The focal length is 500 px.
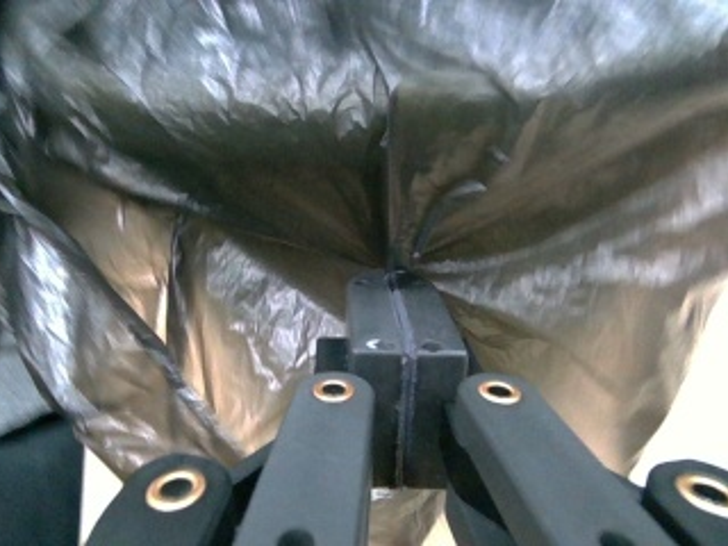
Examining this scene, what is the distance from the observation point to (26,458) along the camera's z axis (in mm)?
336

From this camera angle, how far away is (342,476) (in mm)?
55

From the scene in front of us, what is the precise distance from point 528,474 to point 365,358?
0.030m

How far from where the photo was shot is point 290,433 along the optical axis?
6.2 centimetres

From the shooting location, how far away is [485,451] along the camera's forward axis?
0.207 feet

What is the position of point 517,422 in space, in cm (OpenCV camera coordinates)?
(2.0, 1.9, 6.6)

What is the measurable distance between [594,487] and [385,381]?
0.033 meters

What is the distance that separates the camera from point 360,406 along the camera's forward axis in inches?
2.65

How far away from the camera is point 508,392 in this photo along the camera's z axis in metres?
0.073

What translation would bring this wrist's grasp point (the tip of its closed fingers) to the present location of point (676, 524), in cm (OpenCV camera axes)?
(3.0, 2.0, -6.0)

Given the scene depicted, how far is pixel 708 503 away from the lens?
2.16 inches

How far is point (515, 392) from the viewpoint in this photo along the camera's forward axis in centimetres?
7.2

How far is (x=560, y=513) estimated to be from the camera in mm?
51

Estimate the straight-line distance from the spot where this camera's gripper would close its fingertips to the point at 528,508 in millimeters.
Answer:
65

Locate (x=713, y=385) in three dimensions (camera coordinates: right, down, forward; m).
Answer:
(0.176, 0.057, 0.259)

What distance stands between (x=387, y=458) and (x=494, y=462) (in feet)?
0.088

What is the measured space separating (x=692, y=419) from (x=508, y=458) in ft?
0.785

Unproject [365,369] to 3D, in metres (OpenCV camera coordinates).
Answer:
(0.000, 0.015, 0.078)

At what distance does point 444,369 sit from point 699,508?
1.36 inches
